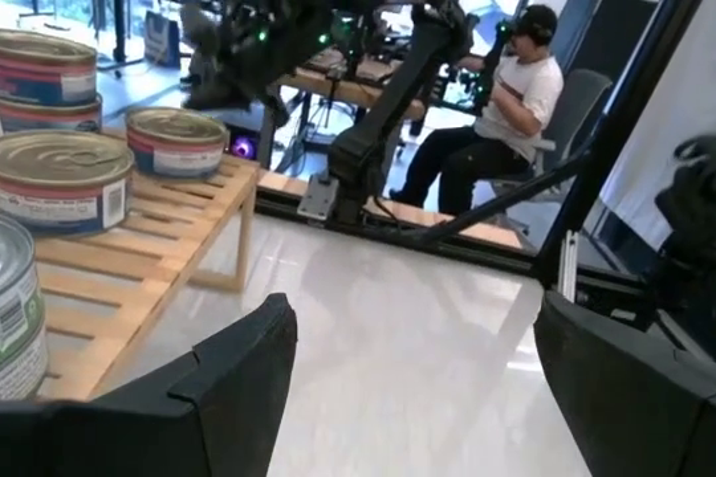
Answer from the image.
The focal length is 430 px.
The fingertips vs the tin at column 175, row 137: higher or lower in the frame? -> lower
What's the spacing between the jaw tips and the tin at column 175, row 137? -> 0.340 meters
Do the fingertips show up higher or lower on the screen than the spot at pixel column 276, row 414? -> higher
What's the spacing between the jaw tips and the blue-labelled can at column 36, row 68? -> 0.387 meters
